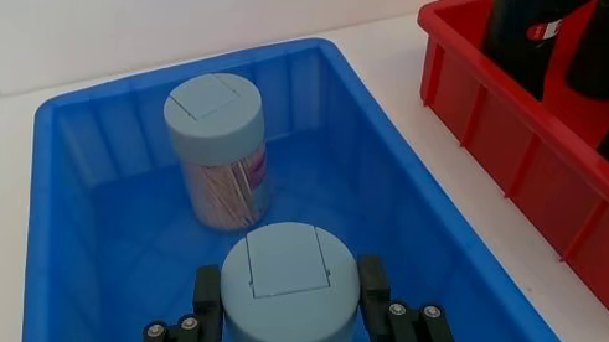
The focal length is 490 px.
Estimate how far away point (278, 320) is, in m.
0.16
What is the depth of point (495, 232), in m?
0.28
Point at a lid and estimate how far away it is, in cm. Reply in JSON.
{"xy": [213, 110], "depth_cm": 23.2}
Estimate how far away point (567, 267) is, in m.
0.26
